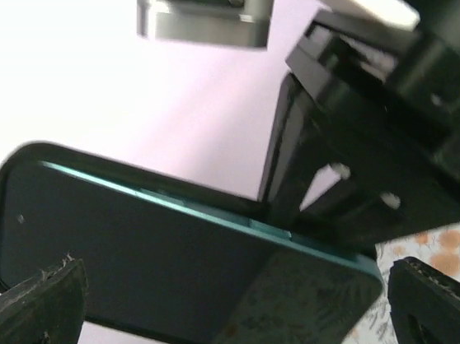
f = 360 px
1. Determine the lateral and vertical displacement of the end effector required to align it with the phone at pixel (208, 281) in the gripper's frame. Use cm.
Move the gripper 1.0 cm to the left and 3.6 cm down.
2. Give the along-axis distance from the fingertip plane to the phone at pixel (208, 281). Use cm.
3.4 cm along the approach axis.
